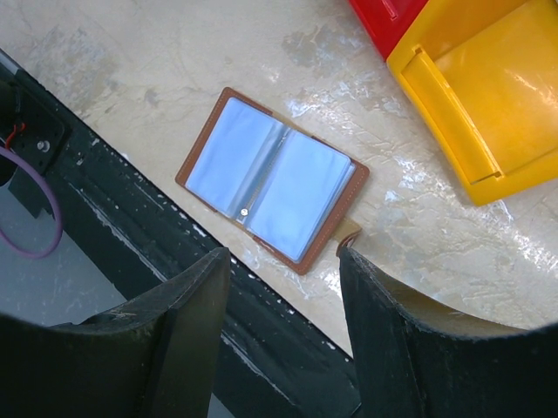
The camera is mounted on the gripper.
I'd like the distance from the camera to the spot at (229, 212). By my estimate, the spot at (229, 212) is 30.4cm from the camera.
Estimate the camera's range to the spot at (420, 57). The spot at (420, 57) is at a depth of 21.4cm.
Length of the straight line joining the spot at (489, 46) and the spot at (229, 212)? The spot at (489, 46) and the spot at (229, 212) sit about 23.5cm from each other.
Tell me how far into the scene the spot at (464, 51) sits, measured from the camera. Relative to the camera, the spot at (464, 51) sits at a depth of 24.3cm.
